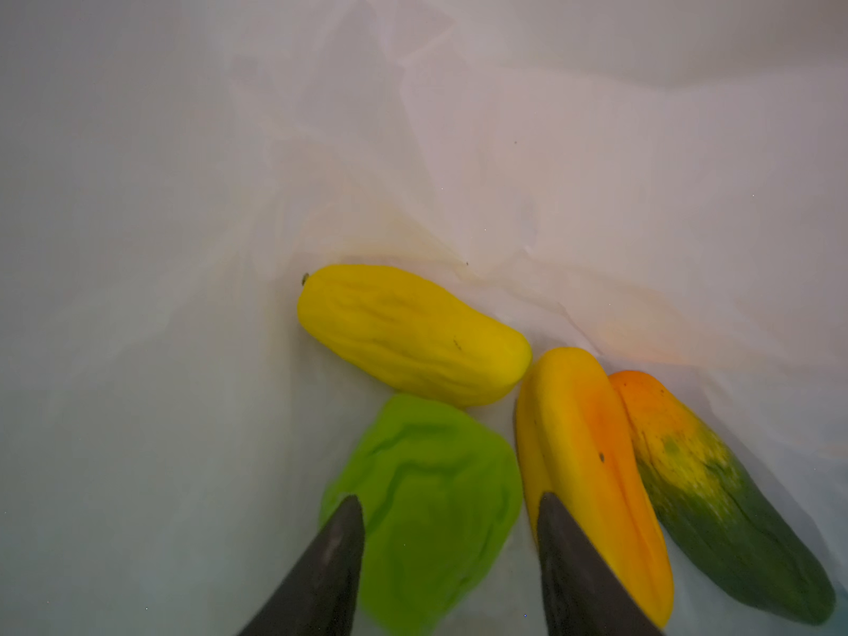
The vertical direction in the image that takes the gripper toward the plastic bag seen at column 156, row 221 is up.
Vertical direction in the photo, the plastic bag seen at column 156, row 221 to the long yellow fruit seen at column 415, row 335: down.
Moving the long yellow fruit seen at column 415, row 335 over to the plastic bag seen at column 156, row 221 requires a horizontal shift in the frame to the left.
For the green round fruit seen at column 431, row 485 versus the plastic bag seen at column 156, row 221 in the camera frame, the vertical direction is down.
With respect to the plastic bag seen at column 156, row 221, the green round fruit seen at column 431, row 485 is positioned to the right in the frame.
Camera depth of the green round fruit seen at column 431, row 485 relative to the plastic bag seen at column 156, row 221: closer.
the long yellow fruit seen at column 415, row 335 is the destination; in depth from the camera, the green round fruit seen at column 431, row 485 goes farther
